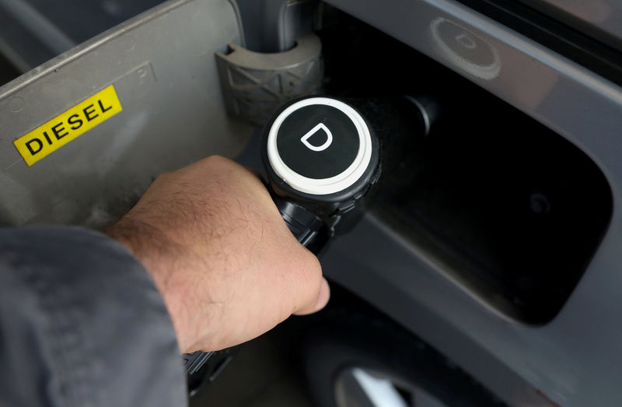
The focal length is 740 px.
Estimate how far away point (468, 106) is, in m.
0.619
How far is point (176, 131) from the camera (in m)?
0.572
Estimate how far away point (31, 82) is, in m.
0.460
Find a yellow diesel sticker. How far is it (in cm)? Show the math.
Position in the image: (68, 125)
Opposite edges: (20, 153), (117, 96)
Apparent size = √((117 − 20)² + (153 − 96)²) = 113 px
Real size ≈ 7.5 cm
Depth = focal length × real size ÷ apparent size = 740 × 7.5 ÷ 113 = 49.1 cm
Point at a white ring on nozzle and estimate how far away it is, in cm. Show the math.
Position in the image: (323, 182)
Opposite edges: (267, 157), (372, 147)
Apparent size = √((372 − 267)² + (157 − 147)²) = 105 px
Real size ≈ 6.8 cm
Depth = focal length × real size ÷ apparent size = 740 × 6.8 ÷ 105 = 47.9 cm
